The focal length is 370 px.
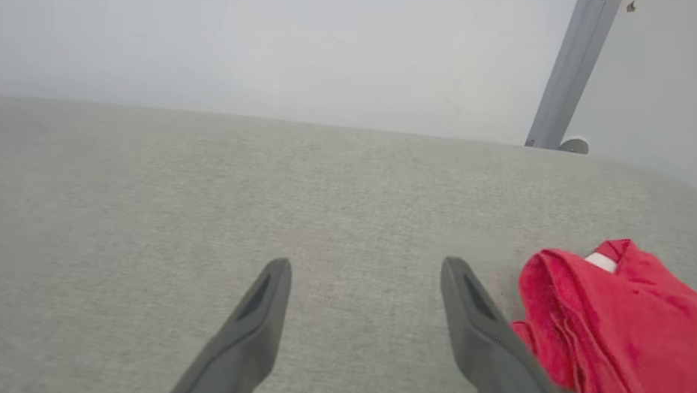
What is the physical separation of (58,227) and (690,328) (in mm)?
375

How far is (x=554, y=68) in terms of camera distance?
50.0 cm

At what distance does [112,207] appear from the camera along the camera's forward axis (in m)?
0.266

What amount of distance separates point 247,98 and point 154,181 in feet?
1.046

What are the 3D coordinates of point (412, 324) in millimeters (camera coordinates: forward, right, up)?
(205, 36, -72)

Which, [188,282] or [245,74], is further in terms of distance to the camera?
[245,74]

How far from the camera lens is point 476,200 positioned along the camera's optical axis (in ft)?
0.952

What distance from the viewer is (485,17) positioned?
1.516 ft

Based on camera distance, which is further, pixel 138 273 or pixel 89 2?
pixel 89 2

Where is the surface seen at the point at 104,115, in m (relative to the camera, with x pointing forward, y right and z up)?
(0.373, -0.245, 0.082)

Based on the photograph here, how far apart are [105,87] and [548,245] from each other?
2.162ft

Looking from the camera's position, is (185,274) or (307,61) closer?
(185,274)

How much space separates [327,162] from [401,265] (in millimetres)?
123

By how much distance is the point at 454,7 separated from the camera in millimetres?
459

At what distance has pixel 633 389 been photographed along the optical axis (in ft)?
0.450

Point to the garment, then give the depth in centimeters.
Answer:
(665,363), 15.6 centimeters

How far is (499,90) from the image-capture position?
1.707ft

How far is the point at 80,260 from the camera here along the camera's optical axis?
23.1 centimetres
